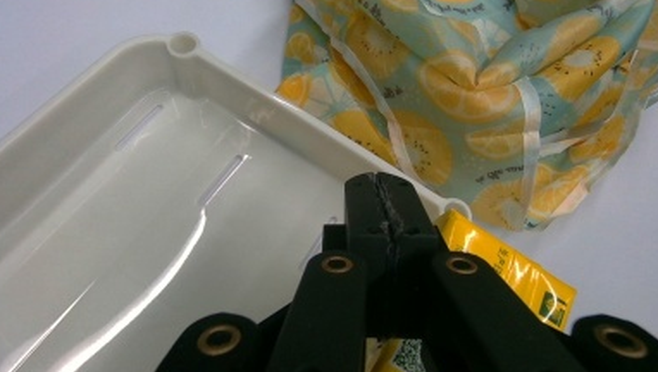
From this vantage point, how far off is the spot at pixel <395, 159> (cm)? Return JSON. -> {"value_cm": 20.0}
Let me know whether the spot at pixel <412, 241> is farther from the camera than 20 cm. Return JSON. -> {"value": false}
What depth does the camera see the spot at pixel <488, 298> at (cm)? Return JSON. -> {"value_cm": 6.4}
Would you say the spot at pixel <395, 133> or the spot at pixel <655, 123> is farther from the camera? Return JSON. -> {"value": "spot at pixel <655, 123>"}
If I'm looking through this camera, how far away is the spot at pixel <198, 302> (cm)? Return JSON. -> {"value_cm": 18.3}
